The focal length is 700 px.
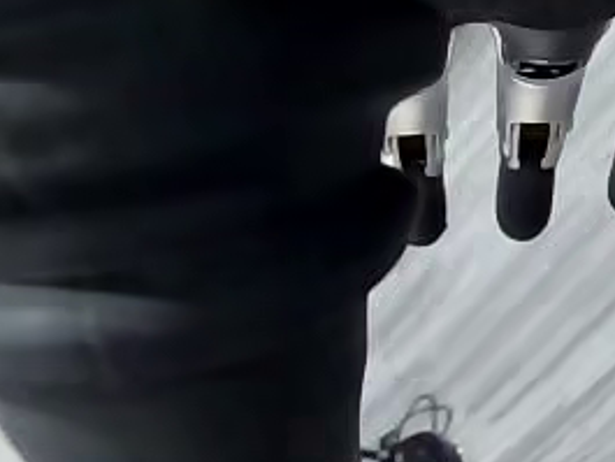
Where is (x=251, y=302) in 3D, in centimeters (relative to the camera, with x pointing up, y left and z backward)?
(-0.5, 0.4, -5.4)

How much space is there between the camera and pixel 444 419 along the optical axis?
1203 mm

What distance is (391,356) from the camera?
5.077ft

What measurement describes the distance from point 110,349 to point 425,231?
0.404 feet

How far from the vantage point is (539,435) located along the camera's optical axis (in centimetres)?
94.9

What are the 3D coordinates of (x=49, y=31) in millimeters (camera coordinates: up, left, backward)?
(11, 14, -45)

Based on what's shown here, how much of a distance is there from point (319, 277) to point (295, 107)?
0.014 metres

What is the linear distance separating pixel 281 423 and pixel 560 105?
0.411ft

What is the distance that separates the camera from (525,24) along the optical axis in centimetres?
7.0

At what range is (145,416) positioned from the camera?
2.21 inches

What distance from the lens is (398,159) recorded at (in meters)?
0.151

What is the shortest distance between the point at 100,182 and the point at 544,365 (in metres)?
1.060

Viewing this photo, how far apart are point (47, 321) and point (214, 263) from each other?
0.013m

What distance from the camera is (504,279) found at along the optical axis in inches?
49.70

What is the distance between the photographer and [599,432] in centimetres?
84.1

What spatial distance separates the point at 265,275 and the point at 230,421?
13mm

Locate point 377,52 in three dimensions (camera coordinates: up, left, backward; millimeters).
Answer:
(12, -5, -52)

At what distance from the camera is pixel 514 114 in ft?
0.525
